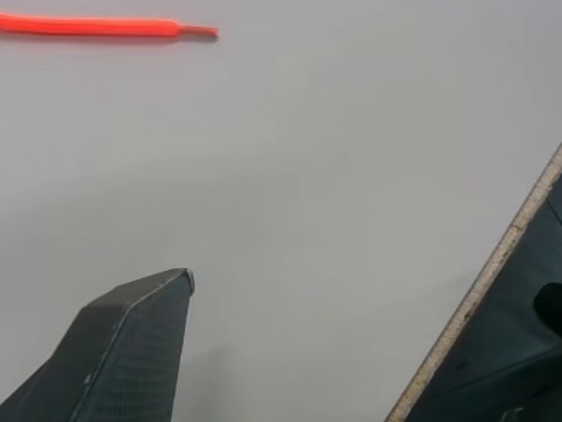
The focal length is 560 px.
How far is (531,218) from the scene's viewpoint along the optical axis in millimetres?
132

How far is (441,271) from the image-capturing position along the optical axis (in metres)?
0.12

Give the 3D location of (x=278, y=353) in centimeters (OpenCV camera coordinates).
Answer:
(0.0, 3.1, 11.9)

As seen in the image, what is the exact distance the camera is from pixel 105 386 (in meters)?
0.06

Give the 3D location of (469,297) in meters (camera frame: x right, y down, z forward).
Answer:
(0.042, 0.019, 0.120)

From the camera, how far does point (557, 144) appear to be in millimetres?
141

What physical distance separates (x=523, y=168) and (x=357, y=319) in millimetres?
59

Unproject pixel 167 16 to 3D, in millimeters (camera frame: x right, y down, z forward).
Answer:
(-36, -62, 181)

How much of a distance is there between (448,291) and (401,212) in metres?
0.02

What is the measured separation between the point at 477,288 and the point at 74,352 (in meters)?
0.09

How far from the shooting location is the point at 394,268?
12.7 cm

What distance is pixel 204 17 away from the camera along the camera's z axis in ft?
0.59

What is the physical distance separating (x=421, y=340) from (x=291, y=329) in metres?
0.03

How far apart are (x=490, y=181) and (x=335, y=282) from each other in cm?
4.8

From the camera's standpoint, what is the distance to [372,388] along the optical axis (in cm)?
11.3

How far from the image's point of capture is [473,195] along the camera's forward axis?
13.5cm

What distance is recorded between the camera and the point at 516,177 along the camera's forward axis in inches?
5.39

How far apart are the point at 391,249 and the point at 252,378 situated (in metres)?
0.04
